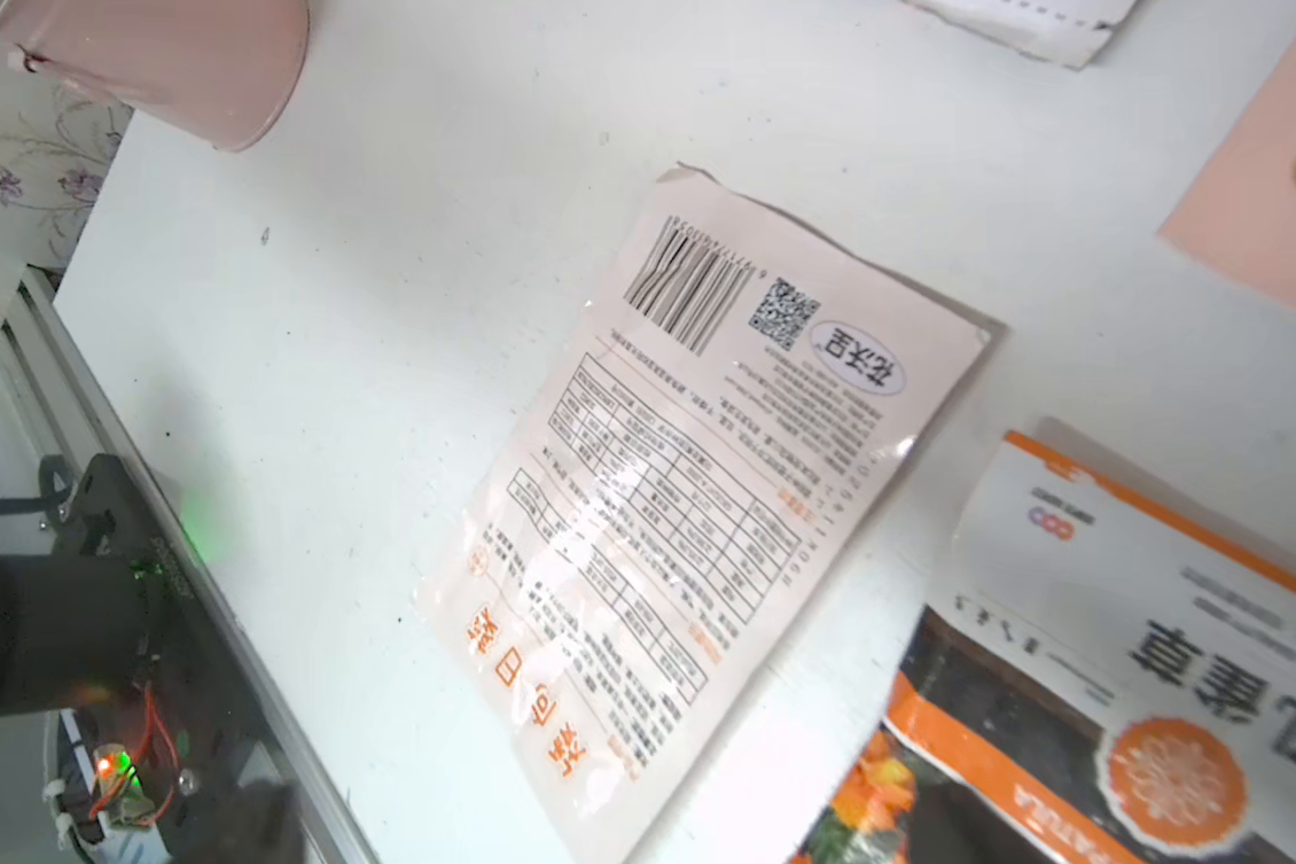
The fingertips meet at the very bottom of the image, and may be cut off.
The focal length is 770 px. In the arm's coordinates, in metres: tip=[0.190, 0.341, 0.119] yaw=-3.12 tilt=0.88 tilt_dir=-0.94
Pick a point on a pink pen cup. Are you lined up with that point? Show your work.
Pink pen cup: pixel (142, 8)
Where the gripper would land, going straight down: (870, 701)
Gap right in the image ≈ -0.266 m
Gap up in the image ≈ 0.247 m
Image right, in the arm's axes = (cos(yaw), sin(yaw)) = (cos(-3.12), sin(-3.12)) = (-1.000, -0.022)
Image up, in the arm's axes = (-sin(yaw), cos(yaw)) = (0.022, -1.000)
Move = gap right * image right + gap up * image up = -0.266 * (-1.000, -0.022) + 0.247 * (0.022, -1.000) = (0.271, -0.241) m
New position = tip + move = (0.190, 0.341) + (0.271, -0.241) = (0.461, 0.100) m
Length of the move = sqrt(0.271^2 + (-0.241)^2) = 0.363 m
Lined up (within 0.02 m)? 0.363 >= 0.02, so no
